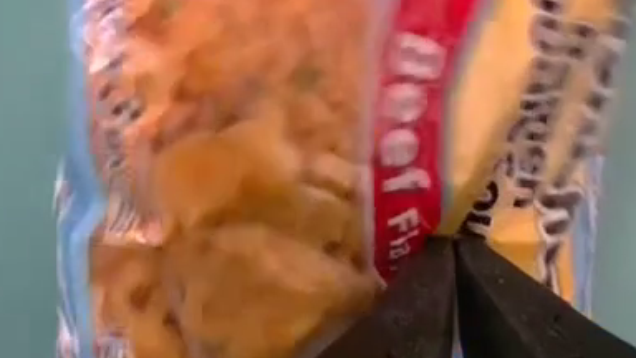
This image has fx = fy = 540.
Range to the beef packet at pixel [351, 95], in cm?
About 9.4cm.
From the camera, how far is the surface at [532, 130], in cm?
About 9.7cm.
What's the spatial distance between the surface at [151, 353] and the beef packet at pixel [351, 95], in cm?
About 5.8cm.
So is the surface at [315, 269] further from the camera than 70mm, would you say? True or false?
True.
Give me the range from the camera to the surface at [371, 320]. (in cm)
About 7.0cm.
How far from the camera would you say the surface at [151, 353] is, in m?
About 0.101m.
